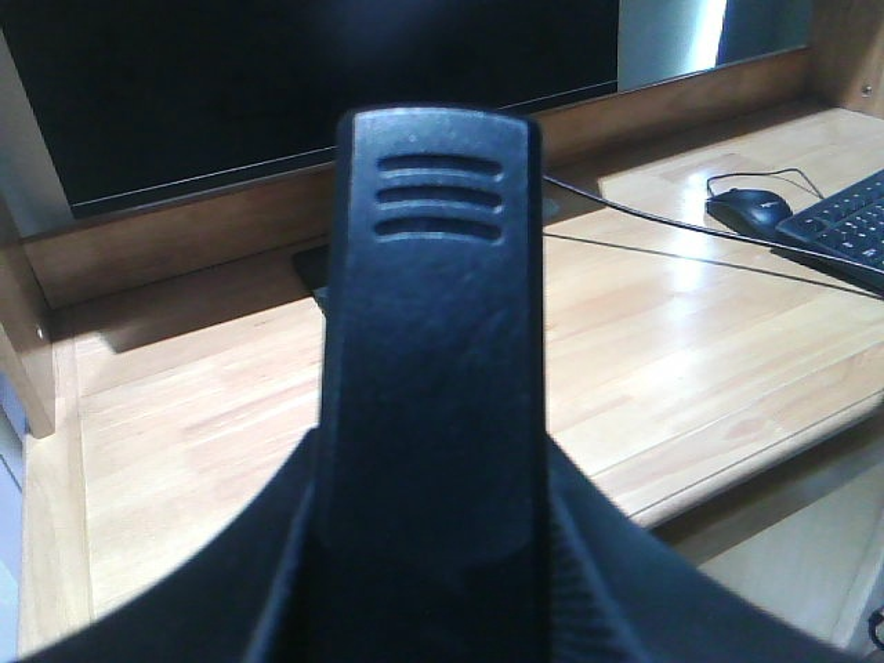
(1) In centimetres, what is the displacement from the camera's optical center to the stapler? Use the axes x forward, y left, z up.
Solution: (9.8, -0.1, -0.1)
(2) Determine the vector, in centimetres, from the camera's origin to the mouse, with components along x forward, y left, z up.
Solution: (75.4, -35.6, 10.2)
